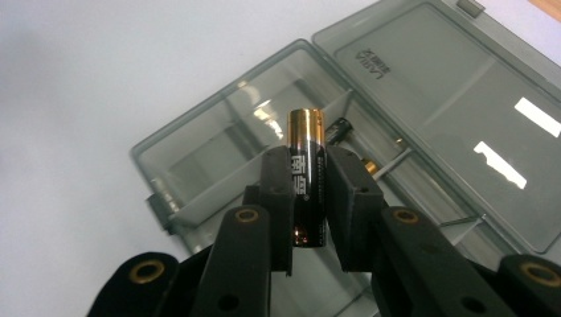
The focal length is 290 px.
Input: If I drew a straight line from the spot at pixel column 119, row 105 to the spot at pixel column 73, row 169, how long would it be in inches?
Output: 2.3 in
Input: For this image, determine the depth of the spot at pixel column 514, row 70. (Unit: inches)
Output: 8.4 in
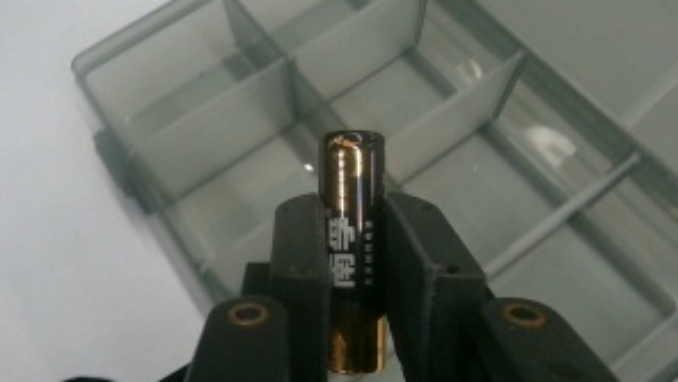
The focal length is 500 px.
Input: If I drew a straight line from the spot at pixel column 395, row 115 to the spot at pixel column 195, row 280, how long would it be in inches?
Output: 4.1 in
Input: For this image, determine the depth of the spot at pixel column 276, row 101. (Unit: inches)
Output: 7.4 in
